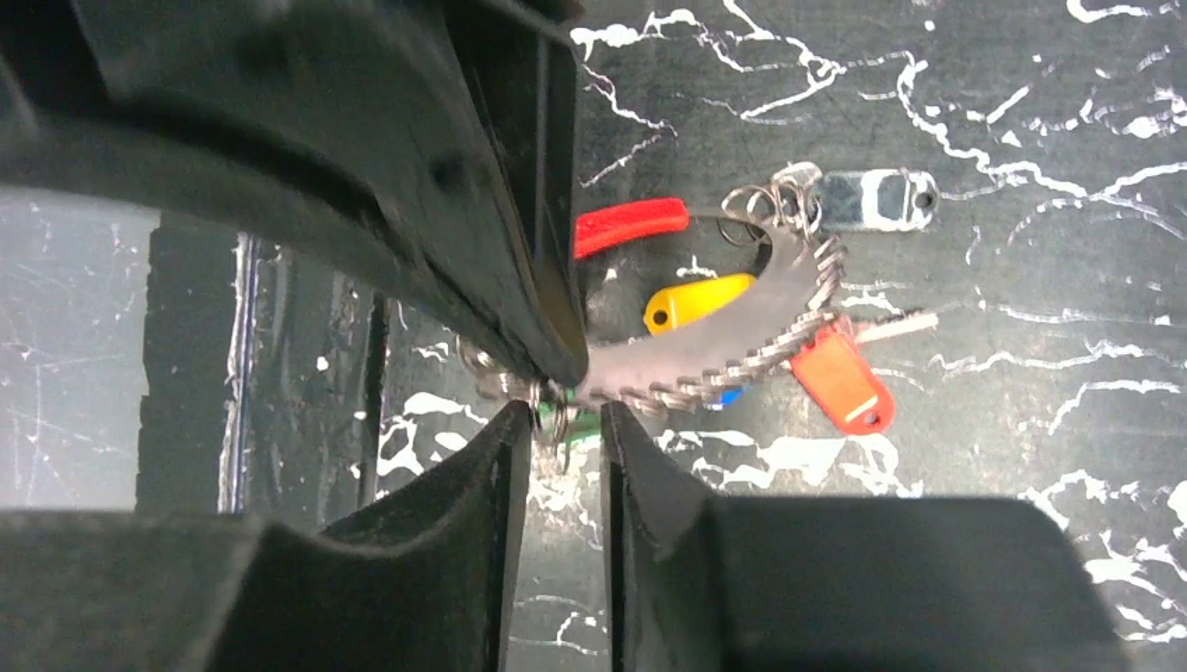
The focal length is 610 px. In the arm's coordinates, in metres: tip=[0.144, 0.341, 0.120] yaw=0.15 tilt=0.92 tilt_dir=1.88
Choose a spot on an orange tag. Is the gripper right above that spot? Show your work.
Orange tag: pixel (830, 367)
Spot straight below the gripper: (621, 391)
Error right in the image ≈ 0.079 m
Error up in the image ≈ 0.009 m
Image right, in the arm's axes = (cos(yaw), sin(yaw)) = (cos(0.15), sin(0.15)) = (0.989, 0.149)
Image up, in the arm's axes = (-sin(yaw), cos(yaw)) = (-0.149, 0.989)
Move = error right × image right + error up × image up = 0.079 × (0.989, 0.149) + 0.009 × (-0.149, 0.989) = (0.077, 0.021) m
Goal = tip + move = (0.144, 0.341) + (0.077, 0.021) = (0.221, 0.362) m
Length of the move = √(0.077² + 0.021²) = 0.080 m
Lined up (within 0.02 m)? 0.080 ≥ 0.02, so no
